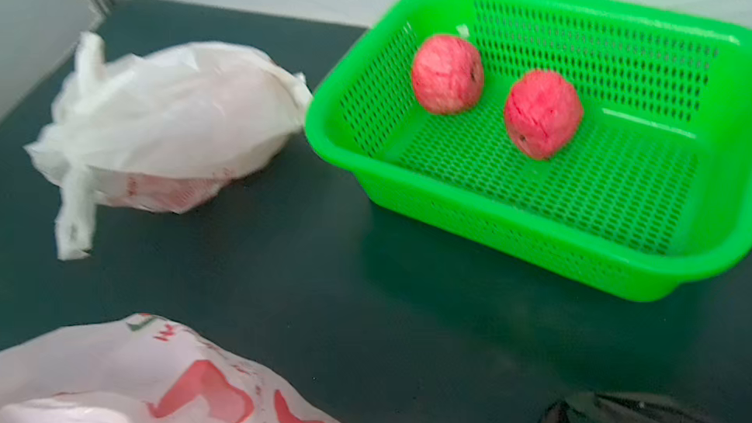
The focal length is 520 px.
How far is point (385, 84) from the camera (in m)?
0.533
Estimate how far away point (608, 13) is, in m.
0.494
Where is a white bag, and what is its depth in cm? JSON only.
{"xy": [175, 119], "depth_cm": 48.4}
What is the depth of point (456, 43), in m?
0.534
